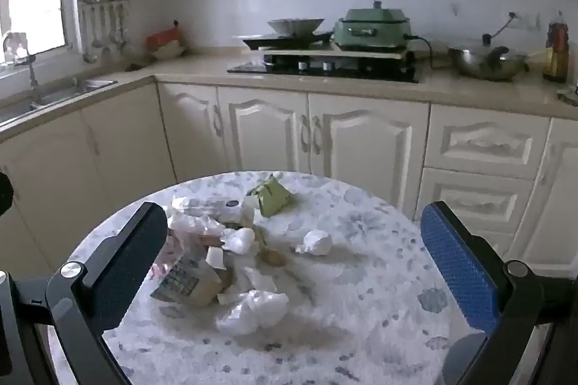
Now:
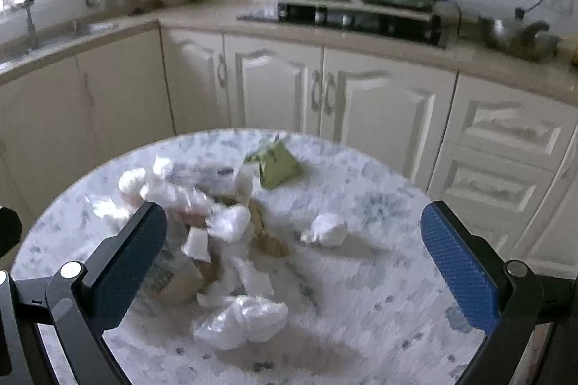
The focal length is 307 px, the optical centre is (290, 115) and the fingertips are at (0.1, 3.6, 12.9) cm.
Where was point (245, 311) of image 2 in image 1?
[256, 300]
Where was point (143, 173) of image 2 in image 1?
[168, 208]
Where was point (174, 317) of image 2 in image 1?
[200, 316]
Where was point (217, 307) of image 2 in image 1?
[234, 302]
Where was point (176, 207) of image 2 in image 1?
[195, 232]
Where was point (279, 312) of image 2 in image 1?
[281, 300]
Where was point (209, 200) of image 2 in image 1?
[221, 225]
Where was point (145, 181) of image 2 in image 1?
[169, 215]
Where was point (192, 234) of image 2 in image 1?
[210, 251]
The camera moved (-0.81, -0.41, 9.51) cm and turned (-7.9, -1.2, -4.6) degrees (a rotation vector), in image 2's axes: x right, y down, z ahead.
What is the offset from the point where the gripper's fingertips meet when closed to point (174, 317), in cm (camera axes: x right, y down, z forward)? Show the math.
Same point in image 1: (200, 316)
Lens distortion: large, but it mostly cancels out here
Without the rotation = (200, 316) rotated by (7.9, 1.2, 4.6) degrees = (200, 253)
Disparity in y = 253 - 317 = -64 px
Pixels from centre = 253 - 115 = 138 px
Depth = (focal length · move down - pixels from centre · move ahead) / disparity = (307 · (-0.41) - 138 · 9.51) / (-64) = (-125.87 - 1312.38) / (-64) = -1438.25 / (-64) = 22.5 cm
Right of the camera ≈ -10.8 cm
Down from the camera ≈ 18.8 cm
From the fingertips = (right, down, depth) - fingertips = (-10.8, 18.8, 22.5) - (0.1, 3.6, 12.9) = (-10.9, 15.2, 9.6) cm
Would closing now pinch that exact spot? no
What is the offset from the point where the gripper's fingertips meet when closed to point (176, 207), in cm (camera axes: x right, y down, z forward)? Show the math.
Same point in image 1: (195, 232)
Lens distortion: too large to triangulate
Estimated depth ≈ 28.6 cm
Right of the camera ≈ -11.6 cm
Down from the camera ≈ 9.3 cm
From the fingertips = (right, down, depth) - fingertips = (-11.6, 9.3, 28.6) - (0.1, 3.6, 12.9) = (-11.7, 5.7, 15.7) cm
Would closing now pinch that exact spot? no
